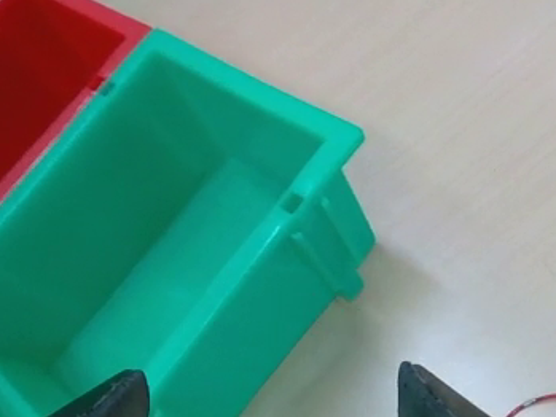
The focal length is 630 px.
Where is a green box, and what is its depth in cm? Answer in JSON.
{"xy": [188, 228], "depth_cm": 31.9}
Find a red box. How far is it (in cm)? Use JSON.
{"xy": [40, 48], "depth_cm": 34.3}
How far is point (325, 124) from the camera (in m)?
0.217
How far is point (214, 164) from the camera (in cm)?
32.1
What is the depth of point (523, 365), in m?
0.239
